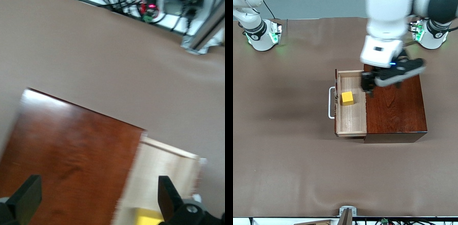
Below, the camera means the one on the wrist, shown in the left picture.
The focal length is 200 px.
- How much should the hand move in the plane normal to the approach direction to point right at the block seen at [149, 224]? Answer in a sentence.
- The lateral and vertical move bringing the gripper in line with the block seen at [149, 224] is 9.0 cm to the right and 20.5 cm down.
- With 14 cm more along my pointing direction, would I still be short of the block seen at [149, 224]? Return a boolean.
- true
